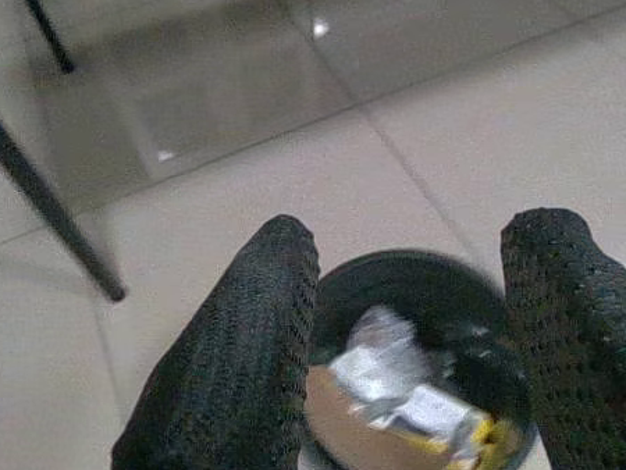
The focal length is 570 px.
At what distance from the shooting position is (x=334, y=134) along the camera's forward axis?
98.9 cm

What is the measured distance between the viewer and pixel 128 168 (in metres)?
0.980

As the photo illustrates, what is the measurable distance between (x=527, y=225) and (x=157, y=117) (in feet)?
3.344

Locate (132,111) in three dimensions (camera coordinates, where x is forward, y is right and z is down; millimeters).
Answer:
(1051, -326, -225)

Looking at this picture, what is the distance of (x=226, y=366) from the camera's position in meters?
0.065

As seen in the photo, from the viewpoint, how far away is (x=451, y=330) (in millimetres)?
681

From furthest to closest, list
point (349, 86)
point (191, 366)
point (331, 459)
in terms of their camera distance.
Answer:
point (349, 86)
point (331, 459)
point (191, 366)

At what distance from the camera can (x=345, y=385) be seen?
26.24 inches

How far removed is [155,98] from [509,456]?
2.810 feet

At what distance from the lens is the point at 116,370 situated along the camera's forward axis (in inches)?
31.62

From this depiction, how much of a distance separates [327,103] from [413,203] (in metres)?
0.265

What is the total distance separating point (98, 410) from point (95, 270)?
182 millimetres

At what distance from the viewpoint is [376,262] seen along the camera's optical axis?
60.5cm

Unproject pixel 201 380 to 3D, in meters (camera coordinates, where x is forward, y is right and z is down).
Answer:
(0.063, -0.012, 0.015)

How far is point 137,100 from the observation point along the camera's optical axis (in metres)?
1.065

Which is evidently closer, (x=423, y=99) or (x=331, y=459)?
(x=331, y=459)

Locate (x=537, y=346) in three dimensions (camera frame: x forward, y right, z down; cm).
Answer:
(8.0, 3.2, 1.6)

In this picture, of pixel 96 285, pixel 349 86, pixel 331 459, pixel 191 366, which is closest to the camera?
pixel 191 366

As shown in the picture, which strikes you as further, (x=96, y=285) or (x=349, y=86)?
(x=349, y=86)

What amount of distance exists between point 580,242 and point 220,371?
53 millimetres

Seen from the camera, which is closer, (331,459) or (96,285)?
(331,459)

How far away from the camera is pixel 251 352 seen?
6.7cm

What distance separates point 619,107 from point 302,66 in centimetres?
59.6
